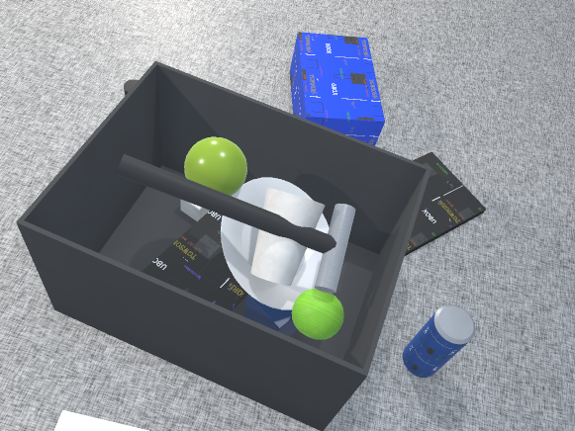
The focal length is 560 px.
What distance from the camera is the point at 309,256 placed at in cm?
78.1

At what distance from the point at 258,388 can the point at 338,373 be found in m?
0.164

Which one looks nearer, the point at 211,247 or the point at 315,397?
the point at 315,397

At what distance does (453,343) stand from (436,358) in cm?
5.2

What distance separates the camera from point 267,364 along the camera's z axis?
62.8cm

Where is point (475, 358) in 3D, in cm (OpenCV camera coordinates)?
(27.5, 21.0, 82.7)

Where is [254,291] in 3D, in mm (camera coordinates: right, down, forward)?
(-41, 95, 701)

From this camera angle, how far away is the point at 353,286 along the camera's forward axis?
86.1cm

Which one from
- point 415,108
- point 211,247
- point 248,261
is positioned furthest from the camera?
point 415,108

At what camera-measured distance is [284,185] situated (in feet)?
2.554

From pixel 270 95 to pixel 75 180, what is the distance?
0.501 m

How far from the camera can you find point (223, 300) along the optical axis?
79.5 cm

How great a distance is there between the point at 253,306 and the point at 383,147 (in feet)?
1.466

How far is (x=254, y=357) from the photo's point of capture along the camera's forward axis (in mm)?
627

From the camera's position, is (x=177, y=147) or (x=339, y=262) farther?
(x=177, y=147)

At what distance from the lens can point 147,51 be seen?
1093 millimetres

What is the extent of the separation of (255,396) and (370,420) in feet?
0.520

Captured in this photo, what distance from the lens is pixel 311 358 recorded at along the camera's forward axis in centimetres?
57.2

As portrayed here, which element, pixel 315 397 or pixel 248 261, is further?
pixel 248 261

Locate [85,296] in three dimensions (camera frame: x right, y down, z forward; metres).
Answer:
(-0.247, 0.099, 0.682)

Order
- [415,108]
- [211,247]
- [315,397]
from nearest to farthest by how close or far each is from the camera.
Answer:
[315,397]
[211,247]
[415,108]

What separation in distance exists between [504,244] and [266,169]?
43.0 cm

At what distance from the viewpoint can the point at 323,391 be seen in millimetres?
628
